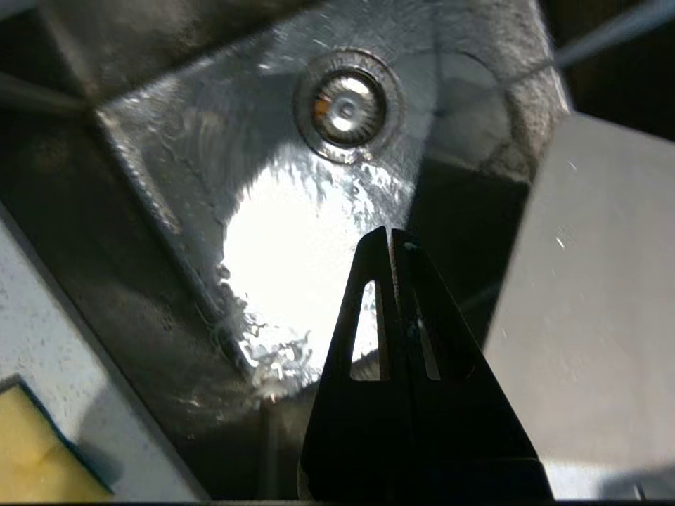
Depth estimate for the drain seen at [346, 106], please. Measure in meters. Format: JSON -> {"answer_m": 0.49}
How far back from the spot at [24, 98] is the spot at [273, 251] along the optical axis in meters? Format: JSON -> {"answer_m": 0.16}
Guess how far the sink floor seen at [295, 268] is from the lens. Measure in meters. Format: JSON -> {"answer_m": 0.51}
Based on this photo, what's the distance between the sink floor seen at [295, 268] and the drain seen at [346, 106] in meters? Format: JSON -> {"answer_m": 0.18}
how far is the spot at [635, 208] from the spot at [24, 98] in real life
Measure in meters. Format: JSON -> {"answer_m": 0.46}
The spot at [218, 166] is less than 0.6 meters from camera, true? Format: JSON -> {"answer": true}
